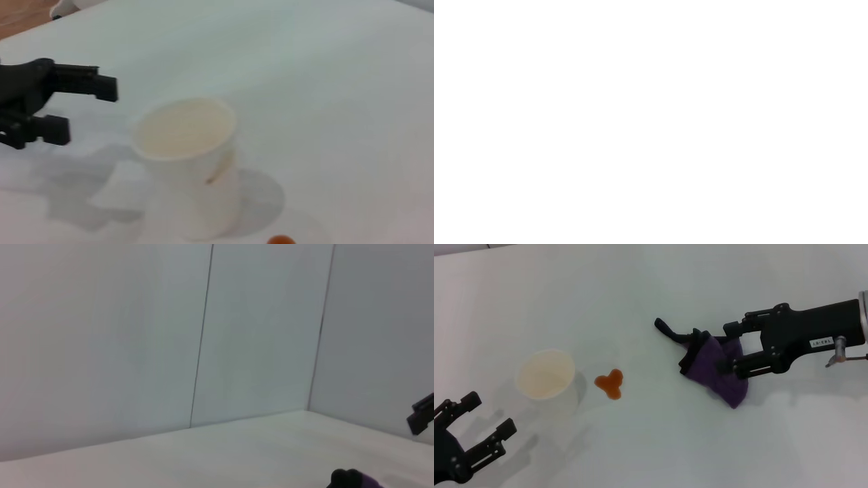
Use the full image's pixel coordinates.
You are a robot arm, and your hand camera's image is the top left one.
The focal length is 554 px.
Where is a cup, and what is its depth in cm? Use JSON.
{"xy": [188, 163], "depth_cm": 35.6}
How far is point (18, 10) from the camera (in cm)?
259.9
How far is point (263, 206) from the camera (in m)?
0.42
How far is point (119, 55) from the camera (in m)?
0.69
